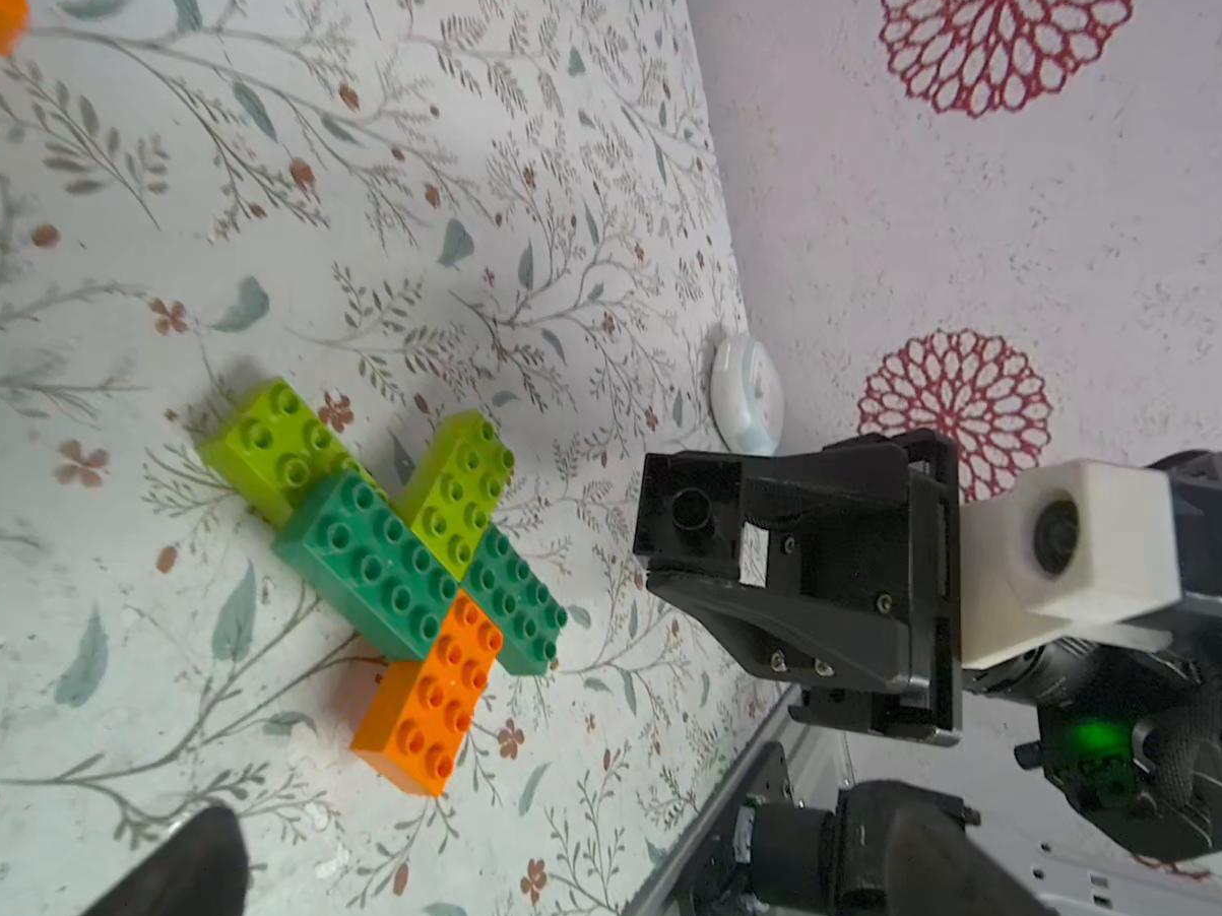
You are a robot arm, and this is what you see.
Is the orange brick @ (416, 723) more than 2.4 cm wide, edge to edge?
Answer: Yes.
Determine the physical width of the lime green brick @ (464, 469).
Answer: Approximately 3.5 cm.
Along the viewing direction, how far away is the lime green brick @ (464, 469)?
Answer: Approximately 28.5 cm.
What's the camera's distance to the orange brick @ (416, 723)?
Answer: Approximately 24.5 cm.
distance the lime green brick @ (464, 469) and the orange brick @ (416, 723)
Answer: Approximately 9.4 cm.
